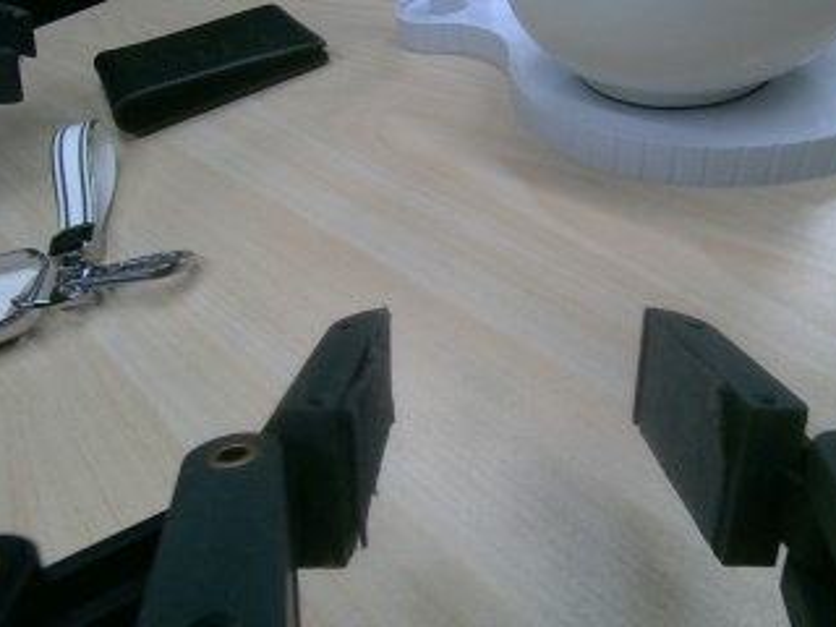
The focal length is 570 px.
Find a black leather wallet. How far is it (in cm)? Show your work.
Position in the image: (207, 64)
Endpoints: (108, 99), (311, 31)
Size in the image = √((311 - 108)² + (99 - 31)²) = 214 px
Real size ≈ 11.0 cm
Distance = focal length · real size / size in the image = 570 · 11.0 / 214 = 29.3 cm
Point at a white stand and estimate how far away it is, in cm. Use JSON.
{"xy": [722, 124], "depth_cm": 19.0}
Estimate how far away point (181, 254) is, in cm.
20.2
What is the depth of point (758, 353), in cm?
14.4
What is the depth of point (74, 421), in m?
0.16
